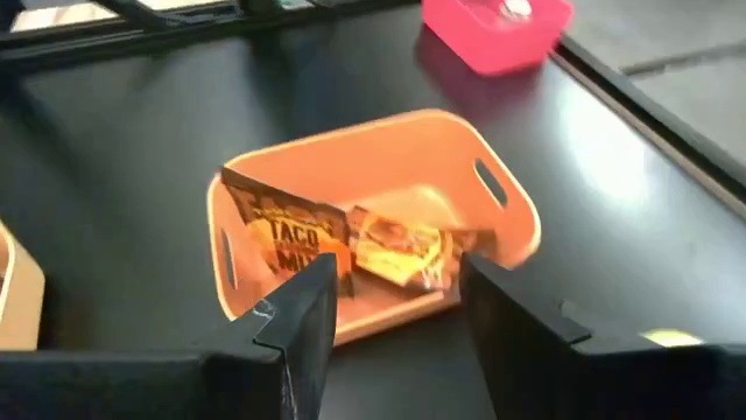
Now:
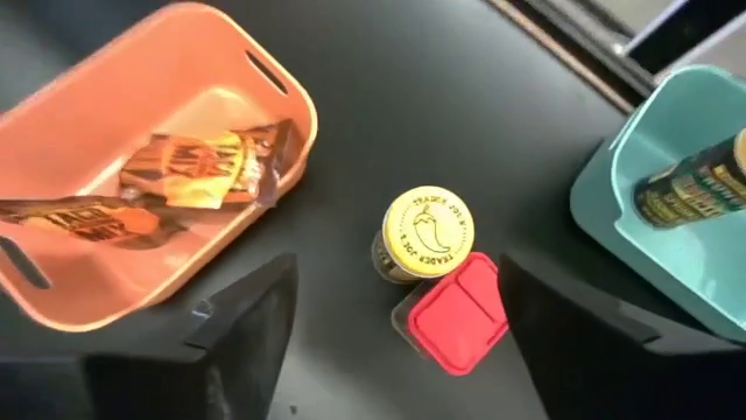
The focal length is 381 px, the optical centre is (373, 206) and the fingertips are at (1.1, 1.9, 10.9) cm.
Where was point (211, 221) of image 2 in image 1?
[379, 298]
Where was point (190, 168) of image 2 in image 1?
[386, 240]
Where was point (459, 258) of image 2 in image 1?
out of view
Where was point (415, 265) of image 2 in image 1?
out of view
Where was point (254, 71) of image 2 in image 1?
[476, 179]
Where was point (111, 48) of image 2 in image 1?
[360, 127]
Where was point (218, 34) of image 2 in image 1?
[456, 141]
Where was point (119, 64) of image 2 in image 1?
[360, 141]
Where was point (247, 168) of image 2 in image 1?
[442, 259]
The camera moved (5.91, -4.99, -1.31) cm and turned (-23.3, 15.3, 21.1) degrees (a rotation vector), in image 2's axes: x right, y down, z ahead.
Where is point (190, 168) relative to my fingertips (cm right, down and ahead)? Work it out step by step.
In image 1: (386, 240)
Lens distortion: small
Corrected for the turn = (386, 240) rotated by (23.3, -15.3, -21.1) degrees = (264, 95)
Disparity in x = 264 - 190 = 74 px
Pixels from centre = 264 - 373 = -109 px
Depth = (focal length · move right - pixels from centre · move ahead) / disparity = (381 · 5.91 - (-109) · (-1.31)) / 74 = (2251.71 - 142.79) / 74 = 2108.92 / 74 = 28.5 cm
Right of the camera = (x - centre x) · depth / focal length = (190 - 373) · 28.5 / 381 = -13.7 cm
Down from the camera = (y - centre y) · depth / focal length = (168 - 206) · 28.5 / 381 = -2.8 cm
Offset = (right, down, depth) - fingertips = (-13.7, -2.8, 28.5) - (1.1, 1.9, 10.9) = (-14.8, -4.7, 17.6) cm
Between the fingers? no
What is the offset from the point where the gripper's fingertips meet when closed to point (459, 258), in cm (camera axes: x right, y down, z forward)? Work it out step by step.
In image 1: out of view, so can't triangulate
Depth ≈ 20.5 cm
Right of the camera = (x - centre x) · depth / focal length = (459 - 373) · 20.5 / 381 = 4.6 cm
Down from the camera = (y - centre y) · depth / focal length = (258 - 206) · 20.5 / 381 = 2.8 cm
Offset = (right, down, depth) - fingertips = (4.6, 2.8, 20.5) - (1.1, 1.9, 10.9) = (3.5, 0.9, 9.6) cm
Between the fingers? no
